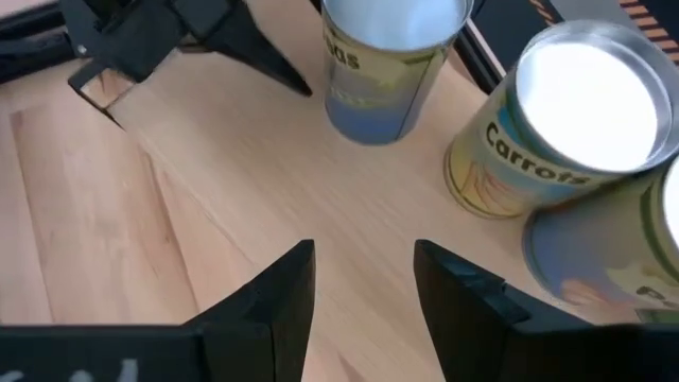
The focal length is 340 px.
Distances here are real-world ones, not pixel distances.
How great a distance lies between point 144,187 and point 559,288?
0.39 metres

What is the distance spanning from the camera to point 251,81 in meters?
0.25

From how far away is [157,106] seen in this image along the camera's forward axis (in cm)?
24.3

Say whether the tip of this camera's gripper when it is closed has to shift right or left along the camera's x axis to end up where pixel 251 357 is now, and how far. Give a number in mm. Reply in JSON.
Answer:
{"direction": "left", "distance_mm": 23}

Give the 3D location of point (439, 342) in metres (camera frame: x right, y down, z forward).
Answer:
(0.026, 0.038, 0.087)

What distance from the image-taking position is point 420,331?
204 mm

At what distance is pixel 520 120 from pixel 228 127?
0.18 meters

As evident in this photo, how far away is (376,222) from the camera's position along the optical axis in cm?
22.2

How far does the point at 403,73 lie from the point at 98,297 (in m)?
0.37

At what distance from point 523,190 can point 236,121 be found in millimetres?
184

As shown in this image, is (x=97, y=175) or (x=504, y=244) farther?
(x=97, y=175)

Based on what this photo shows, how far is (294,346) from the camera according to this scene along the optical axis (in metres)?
0.07

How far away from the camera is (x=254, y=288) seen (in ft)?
0.23

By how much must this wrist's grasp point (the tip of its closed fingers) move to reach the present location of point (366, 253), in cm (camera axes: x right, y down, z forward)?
(0.8, 2.0, 10.8)

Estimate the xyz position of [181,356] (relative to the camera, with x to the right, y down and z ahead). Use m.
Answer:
(-0.016, 0.017, 0.035)

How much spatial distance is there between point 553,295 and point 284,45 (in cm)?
25.0

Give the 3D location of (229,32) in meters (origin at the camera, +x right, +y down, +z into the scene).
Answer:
(-0.054, -0.080, 0.171)

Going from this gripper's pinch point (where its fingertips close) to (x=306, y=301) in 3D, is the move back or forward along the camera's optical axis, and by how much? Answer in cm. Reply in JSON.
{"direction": "back", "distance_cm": 2.3}

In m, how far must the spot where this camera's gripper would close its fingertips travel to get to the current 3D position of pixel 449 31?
0.10

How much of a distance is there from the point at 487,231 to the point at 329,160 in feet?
0.37

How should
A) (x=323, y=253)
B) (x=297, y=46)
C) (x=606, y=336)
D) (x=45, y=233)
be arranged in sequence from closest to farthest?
(x=606, y=336), (x=323, y=253), (x=297, y=46), (x=45, y=233)

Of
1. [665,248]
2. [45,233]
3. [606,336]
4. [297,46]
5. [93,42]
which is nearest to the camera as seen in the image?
[606,336]

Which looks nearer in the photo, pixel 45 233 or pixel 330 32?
pixel 330 32

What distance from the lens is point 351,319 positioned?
20.6cm

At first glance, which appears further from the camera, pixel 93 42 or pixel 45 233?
pixel 93 42

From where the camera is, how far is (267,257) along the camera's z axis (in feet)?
0.71

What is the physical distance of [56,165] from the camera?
38.7cm
